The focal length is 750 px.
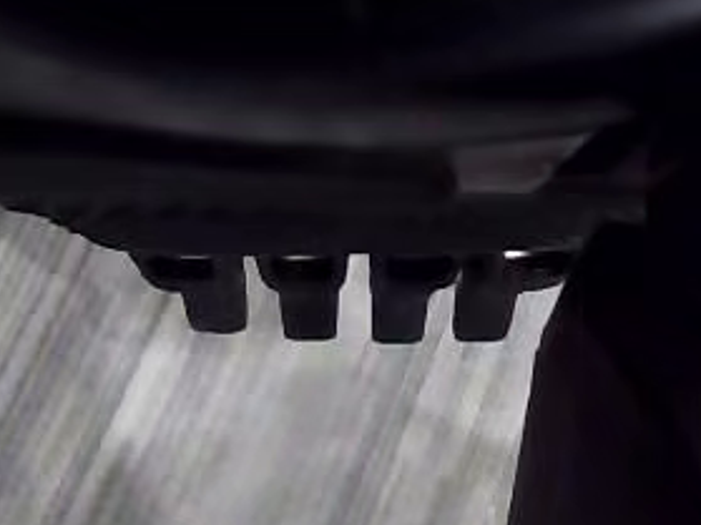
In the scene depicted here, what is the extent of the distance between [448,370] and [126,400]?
302 millimetres

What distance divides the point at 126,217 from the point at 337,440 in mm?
595

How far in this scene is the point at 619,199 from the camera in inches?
2.65

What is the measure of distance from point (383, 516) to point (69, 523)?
276 mm

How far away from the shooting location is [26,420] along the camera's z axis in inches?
22.06

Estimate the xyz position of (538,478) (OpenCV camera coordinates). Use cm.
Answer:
(1.5, 1.7, 5.8)

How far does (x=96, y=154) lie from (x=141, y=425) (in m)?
0.569

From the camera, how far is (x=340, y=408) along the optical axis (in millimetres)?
660

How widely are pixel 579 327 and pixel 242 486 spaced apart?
1.981 feet

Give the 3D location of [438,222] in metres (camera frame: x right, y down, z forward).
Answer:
(0.009, -0.004, 0.076)

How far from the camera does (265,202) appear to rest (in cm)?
7.0

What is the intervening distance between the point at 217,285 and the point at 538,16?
0.100 meters

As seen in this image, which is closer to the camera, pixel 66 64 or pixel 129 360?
pixel 66 64

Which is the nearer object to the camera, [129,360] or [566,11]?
[566,11]

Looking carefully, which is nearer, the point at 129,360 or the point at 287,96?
the point at 287,96

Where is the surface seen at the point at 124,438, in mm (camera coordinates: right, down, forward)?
(-181, 140, 585)

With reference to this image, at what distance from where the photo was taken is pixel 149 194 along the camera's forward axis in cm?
6.5

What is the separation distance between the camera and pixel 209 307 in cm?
14.9

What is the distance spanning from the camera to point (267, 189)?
0.065 metres

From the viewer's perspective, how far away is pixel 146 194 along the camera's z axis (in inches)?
2.56

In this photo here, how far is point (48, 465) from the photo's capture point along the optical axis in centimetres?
56.2
